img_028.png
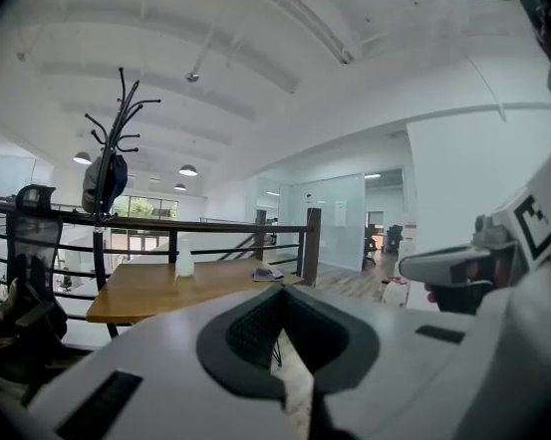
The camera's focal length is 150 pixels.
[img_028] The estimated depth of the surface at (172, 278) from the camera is 0.71 m.
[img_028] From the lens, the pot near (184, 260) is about 0.75 m away.
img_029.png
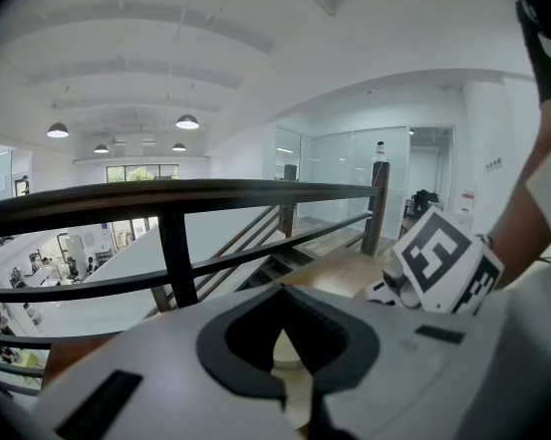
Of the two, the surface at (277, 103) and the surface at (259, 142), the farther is the surface at (259, 142).
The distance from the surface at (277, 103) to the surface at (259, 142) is 1.07 m.
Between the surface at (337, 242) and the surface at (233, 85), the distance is 4.60 m.
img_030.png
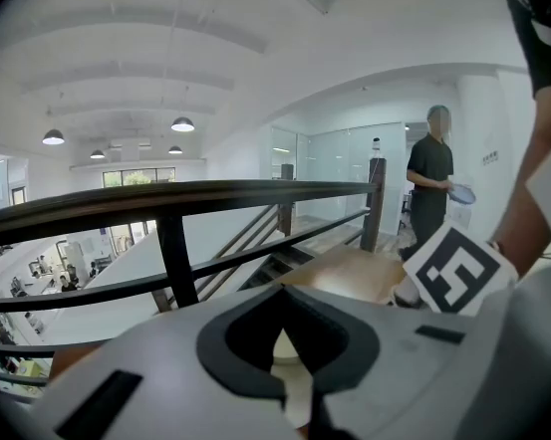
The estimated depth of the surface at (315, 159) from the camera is 4.07 m.
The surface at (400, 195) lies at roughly 2.59 m from the camera.
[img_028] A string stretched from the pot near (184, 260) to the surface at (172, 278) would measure 0.12 m.
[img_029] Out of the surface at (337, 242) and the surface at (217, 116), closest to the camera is the surface at (337, 242).
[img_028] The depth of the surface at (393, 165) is 2.73 m.
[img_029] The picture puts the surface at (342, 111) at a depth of 3.07 m.
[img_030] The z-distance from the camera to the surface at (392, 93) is 2.03 m.
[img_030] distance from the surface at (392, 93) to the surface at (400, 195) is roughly 2.22 m
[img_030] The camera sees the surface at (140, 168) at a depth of 4.60 m.
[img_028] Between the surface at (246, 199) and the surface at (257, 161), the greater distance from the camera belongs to the surface at (246, 199).
